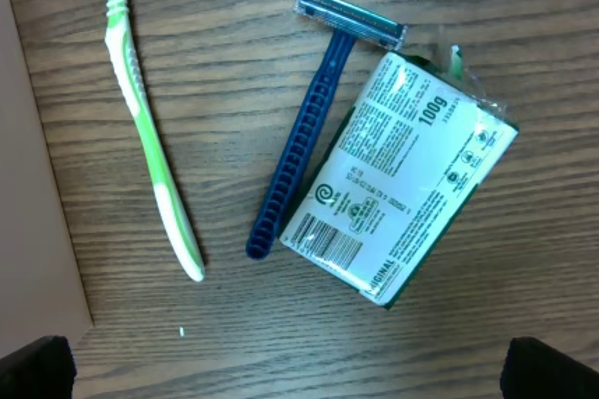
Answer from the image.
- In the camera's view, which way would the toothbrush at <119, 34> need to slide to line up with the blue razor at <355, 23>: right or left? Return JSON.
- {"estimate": "right"}
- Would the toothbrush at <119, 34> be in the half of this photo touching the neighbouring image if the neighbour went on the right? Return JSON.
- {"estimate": "no"}
